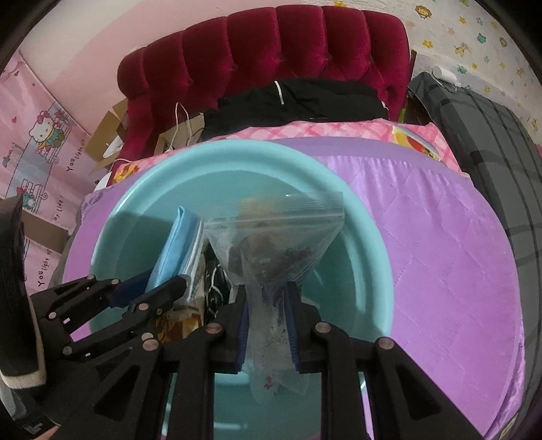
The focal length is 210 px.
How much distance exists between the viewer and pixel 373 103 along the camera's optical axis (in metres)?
0.52

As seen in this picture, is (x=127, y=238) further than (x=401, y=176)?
No

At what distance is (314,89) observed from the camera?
58.6cm

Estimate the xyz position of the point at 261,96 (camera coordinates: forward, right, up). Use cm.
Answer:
(64.2, -2.2, 50.8)

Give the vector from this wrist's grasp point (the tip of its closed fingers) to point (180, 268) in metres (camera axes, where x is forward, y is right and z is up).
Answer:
(0.025, -0.071, 0.009)

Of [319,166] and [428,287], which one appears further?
[428,287]

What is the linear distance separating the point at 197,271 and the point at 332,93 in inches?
27.94

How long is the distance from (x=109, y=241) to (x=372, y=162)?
335 millimetres

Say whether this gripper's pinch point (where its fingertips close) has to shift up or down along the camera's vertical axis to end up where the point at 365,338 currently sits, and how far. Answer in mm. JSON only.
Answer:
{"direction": "down", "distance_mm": 33}

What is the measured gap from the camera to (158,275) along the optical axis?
142mm

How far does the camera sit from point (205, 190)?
20.8 centimetres

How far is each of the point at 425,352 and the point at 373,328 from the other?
142mm

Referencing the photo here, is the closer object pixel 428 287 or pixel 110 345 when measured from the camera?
pixel 110 345

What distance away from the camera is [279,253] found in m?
0.14

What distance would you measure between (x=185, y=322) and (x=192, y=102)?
858mm

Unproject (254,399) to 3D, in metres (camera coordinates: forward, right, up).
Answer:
(0.146, -0.012, -0.151)

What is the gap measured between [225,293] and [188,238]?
0.190ft

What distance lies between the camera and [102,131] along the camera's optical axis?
29.76 inches

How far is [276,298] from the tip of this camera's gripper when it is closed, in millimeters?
14

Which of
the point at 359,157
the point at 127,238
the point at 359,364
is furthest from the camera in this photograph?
the point at 359,157

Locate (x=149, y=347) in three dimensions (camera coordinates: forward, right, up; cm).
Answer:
(6.2, -4.5, -4.3)

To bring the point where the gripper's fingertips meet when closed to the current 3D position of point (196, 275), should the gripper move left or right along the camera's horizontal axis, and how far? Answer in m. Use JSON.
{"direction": "left", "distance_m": 0.062}

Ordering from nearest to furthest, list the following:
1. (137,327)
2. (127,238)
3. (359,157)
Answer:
(137,327), (127,238), (359,157)

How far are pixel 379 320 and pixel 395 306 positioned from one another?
106 millimetres

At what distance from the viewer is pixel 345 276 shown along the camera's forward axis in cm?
15.3

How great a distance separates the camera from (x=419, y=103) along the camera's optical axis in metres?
0.67

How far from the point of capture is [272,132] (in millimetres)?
320
